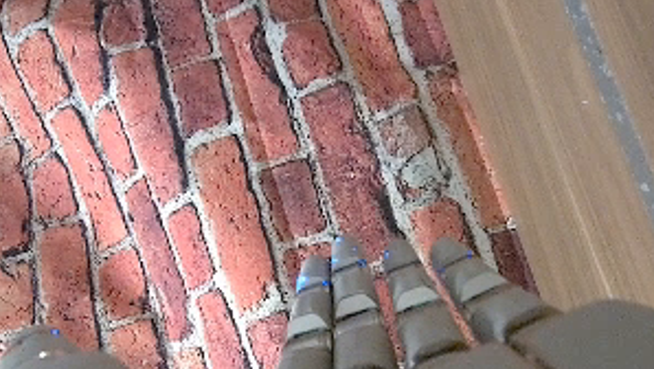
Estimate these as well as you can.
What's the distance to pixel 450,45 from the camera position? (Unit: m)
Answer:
0.585 m
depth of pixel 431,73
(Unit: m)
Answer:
0.594 m
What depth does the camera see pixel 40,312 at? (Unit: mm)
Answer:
559 mm
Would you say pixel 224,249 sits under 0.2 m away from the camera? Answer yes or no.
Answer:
no
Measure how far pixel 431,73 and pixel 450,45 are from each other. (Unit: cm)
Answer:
3.3 cm
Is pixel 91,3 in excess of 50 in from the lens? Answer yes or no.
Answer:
no
